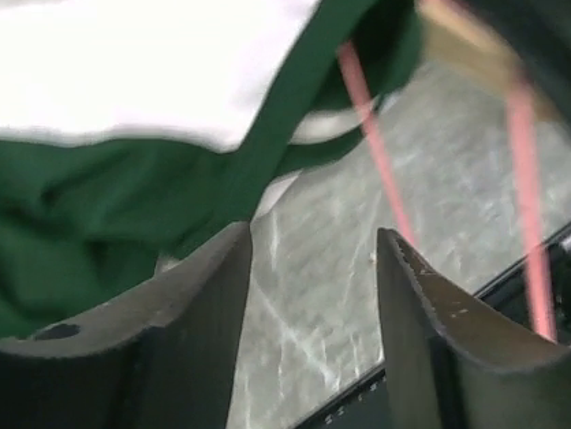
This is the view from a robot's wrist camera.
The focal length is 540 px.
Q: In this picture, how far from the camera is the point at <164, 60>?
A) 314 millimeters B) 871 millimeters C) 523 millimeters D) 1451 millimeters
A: A
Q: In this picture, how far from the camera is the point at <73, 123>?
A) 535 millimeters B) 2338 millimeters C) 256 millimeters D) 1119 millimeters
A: C
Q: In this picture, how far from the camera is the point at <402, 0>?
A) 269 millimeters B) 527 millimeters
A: A
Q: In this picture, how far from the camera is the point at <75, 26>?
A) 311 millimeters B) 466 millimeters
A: A
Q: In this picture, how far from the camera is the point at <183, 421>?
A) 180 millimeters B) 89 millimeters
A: B
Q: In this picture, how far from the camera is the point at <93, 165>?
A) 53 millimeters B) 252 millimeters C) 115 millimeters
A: B
